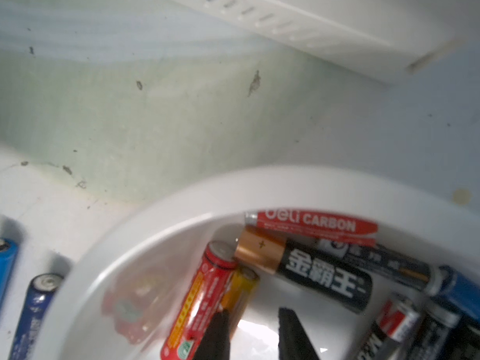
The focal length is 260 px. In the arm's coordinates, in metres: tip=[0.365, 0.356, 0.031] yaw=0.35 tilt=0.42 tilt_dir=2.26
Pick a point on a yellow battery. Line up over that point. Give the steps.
Yellow battery: at (240, 294)
Spot straight below the gripper: (249, 308)
Offset right in the image ≈ -0.002 m
Offset up in the image ≈ 0.006 m
Image right, in the arm's axes = (cos(yaw), sin(yaw)) = (cos(0.35), sin(0.35)) = (0.939, 0.343)
Image up, in the arm's axes = (-sin(yaw), cos(yaw)) = (-0.343, 0.939)
Move = offset right × image right + offset up × image up = -0.002 × (0.939, 0.343) + 0.006 × (-0.343, 0.939) = (-0.004, 0.005) m
Goal = tip + move = (0.365, 0.356) + (-0.004, 0.005) = (0.361, 0.361) m
Distance to move = √((-0.004)² + 0.005²) = 0.006 m
Lined up before the move (within 0.02 m)? 0.006 < 0.02, so yes
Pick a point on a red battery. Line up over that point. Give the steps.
Red battery: at (199, 306)
Spot straight below the gripper: (249, 308)
Offset right in the image ≈ -0.017 m
Offset up in the image ≈ 0.004 m
Image right, in the arm's axes = (cos(yaw), sin(yaw)) = (cos(0.35), sin(0.35)) = (0.939, 0.343)
Image up, in the arm's axes = (-sin(yaw), cos(yaw)) = (-0.343, 0.939)
Move = offset right × image right + offset up × image up = -0.017 × (0.939, 0.343) + 0.004 × (-0.343, 0.939) = (-0.017, -0.002) m
Goal = tip + move = (0.365, 0.356) + (-0.017, -0.002) = (0.348, 0.354) m
Distance to move = √((-0.017)² + (-0.002)²) = 0.017 m
Lined up before the move (within 0.02 m)? 0.017 < 0.02, so yes
